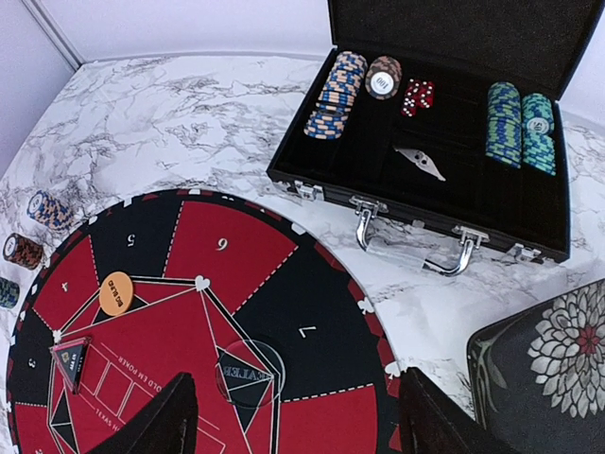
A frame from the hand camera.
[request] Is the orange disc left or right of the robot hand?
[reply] left
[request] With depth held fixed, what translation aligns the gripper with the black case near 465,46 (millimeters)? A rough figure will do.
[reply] 196 right, 139 up
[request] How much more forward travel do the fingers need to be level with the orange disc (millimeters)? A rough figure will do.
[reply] 186
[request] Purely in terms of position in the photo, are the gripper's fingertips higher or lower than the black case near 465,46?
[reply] lower
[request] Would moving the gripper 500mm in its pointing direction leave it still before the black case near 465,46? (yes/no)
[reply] no
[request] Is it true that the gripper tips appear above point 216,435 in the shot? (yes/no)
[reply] yes
